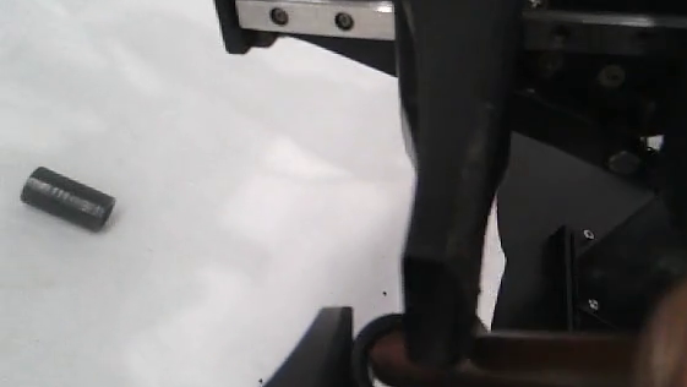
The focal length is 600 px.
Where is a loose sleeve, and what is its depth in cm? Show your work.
Pixel: (67, 197)
Edge pixels: (59, 217), (75, 181)
Apparent size = √((75 - 59)² + (217 - 181)²) = 39 px
Actual size ≈ 1.6 cm
Depth = focal length × actual size / apparent size = 600 × 1.6 / 39 = 24.6 cm
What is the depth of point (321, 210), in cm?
33.3
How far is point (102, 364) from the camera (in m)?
0.229
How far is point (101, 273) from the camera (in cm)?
25.1
